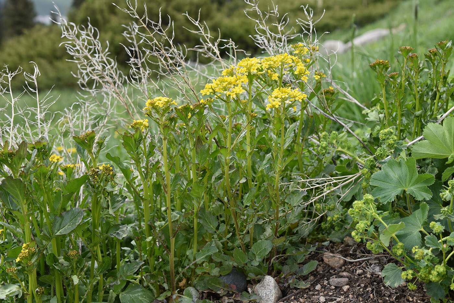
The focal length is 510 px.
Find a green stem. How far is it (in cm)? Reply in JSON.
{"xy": [169, 217], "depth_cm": 59.0}
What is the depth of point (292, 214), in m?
0.629
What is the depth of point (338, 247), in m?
0.700
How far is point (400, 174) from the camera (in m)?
0.570
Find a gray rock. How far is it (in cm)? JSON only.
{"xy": [236, 280], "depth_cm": 64.9}
